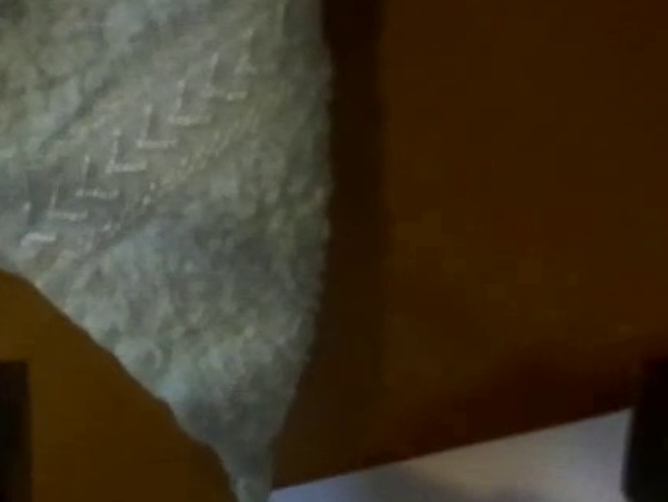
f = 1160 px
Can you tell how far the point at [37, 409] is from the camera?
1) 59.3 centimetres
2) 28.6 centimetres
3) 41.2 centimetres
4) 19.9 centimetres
4

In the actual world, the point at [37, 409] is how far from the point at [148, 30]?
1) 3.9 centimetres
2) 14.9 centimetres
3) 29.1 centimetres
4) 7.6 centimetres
4

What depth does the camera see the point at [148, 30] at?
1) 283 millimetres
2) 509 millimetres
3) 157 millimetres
3

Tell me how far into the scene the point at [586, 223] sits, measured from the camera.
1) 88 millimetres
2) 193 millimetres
2

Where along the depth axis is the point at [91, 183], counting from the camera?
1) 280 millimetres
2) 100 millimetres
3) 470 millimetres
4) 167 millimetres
4

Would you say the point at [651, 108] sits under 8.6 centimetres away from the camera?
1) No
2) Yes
1

